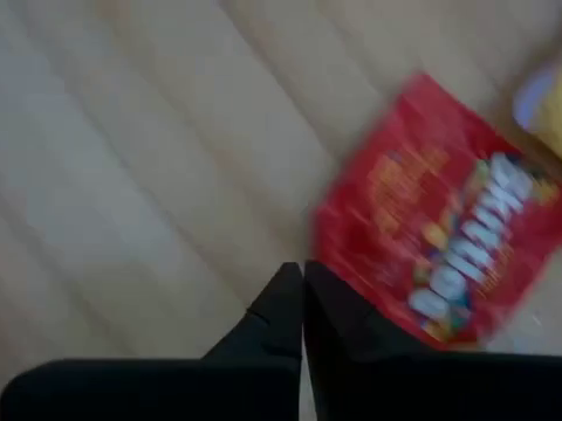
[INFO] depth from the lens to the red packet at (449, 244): 12.9 cm
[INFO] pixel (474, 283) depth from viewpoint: 13.0 cm
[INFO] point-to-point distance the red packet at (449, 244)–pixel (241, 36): 9.8 cm
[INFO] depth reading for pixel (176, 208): 12.3 cm
